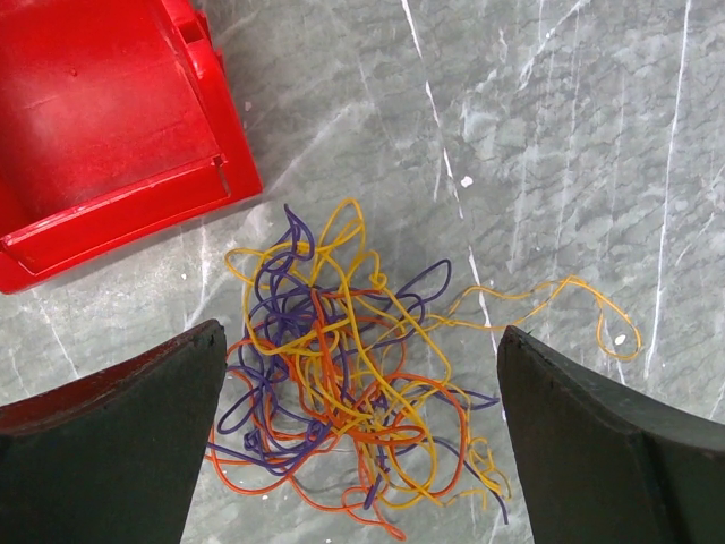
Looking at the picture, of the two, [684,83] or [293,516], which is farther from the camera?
[684,83]

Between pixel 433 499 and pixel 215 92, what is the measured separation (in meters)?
0.241

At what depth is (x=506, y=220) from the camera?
0.289 meters

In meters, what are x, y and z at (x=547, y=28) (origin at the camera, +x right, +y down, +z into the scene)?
(0.113, -0.148, 0.293)

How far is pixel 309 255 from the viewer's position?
26.8 cm

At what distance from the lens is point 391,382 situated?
276 mm

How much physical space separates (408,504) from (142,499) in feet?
0.696

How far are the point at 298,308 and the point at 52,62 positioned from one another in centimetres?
17.0

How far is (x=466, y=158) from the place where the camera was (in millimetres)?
284

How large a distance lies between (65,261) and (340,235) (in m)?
0.130

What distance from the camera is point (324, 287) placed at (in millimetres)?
269

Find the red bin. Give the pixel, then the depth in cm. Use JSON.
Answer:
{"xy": [74, 136], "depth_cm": 24.4}

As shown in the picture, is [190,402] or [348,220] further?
[348,220]

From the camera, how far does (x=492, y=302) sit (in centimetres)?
28.8

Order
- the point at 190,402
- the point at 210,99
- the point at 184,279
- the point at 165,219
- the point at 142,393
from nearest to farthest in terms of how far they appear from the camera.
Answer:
the point at 142,393 → the point at 190,402 → the point at 210,99 → the point at 165,219 → the point at 184,279

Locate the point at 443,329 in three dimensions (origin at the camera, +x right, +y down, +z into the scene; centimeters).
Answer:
(4.7, 3.3, 28.3)

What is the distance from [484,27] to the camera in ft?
0.935

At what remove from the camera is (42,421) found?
76mm
